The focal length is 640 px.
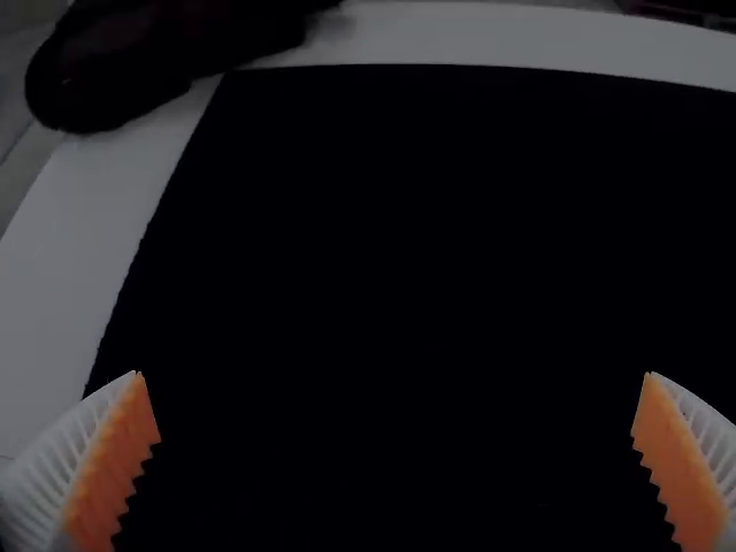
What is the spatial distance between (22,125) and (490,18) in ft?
7.79

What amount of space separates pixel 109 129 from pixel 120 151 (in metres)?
0.06

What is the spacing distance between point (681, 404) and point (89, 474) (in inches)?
3.99

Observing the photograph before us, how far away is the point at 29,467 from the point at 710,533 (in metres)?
0.11

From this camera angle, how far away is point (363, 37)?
81.8 centimetres

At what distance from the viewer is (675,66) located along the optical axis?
781mm

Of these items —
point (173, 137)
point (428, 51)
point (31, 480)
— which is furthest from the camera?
point (428, 51)

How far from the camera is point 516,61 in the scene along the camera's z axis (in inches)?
29.90

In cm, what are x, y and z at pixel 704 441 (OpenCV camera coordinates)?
(5.2, 2.6, 9.4)

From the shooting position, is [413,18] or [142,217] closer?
[142,217]

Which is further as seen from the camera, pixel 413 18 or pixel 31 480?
pixel 413 18

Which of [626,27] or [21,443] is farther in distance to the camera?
[626,27]

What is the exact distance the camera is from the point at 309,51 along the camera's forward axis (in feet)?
2.59

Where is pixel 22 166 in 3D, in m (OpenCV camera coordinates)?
(-1.524, -0.487, 2.063)

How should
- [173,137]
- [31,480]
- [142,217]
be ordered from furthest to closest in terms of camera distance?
[173,137] → [142,217] → [31,480]

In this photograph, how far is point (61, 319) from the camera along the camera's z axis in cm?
47.9

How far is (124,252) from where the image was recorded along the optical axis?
1.747 feet

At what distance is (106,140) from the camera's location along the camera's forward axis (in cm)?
67.0

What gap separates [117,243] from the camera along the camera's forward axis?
54.2 cm

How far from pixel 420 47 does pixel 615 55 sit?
27.5cm

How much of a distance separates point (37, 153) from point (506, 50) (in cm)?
210.5

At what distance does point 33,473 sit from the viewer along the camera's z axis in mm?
78

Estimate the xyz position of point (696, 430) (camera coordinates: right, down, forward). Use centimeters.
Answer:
(5.1, 2.5, 9.7)
